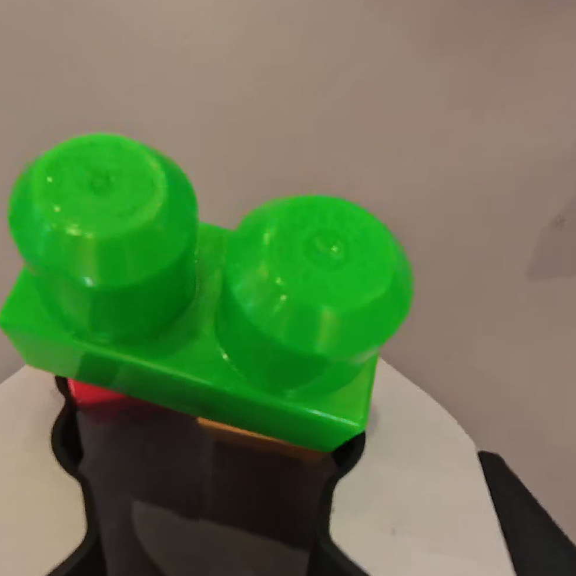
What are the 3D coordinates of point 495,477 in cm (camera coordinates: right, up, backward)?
(3.5, -3.4, -8.4)

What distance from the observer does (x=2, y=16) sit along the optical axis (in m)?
0.182

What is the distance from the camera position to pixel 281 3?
0.200 metres

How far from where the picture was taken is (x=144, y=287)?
0.065 metres

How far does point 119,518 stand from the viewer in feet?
0.398

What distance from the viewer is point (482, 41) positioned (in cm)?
20.5

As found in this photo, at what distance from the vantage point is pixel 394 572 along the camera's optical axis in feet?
0.208

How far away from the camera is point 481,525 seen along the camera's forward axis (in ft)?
0.242

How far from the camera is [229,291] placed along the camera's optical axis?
0.068 metres

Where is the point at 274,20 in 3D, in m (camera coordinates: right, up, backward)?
(-0.009, 0.093, -0.197)

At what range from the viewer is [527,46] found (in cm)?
20.7
